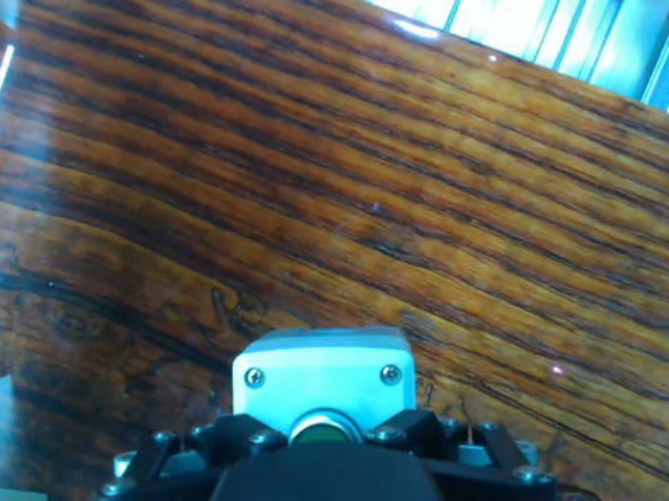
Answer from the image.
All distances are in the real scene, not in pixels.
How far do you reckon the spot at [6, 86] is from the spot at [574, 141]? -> 40.0cm
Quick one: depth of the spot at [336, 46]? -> 43.5cm
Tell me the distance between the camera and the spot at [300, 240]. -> 44.7cm
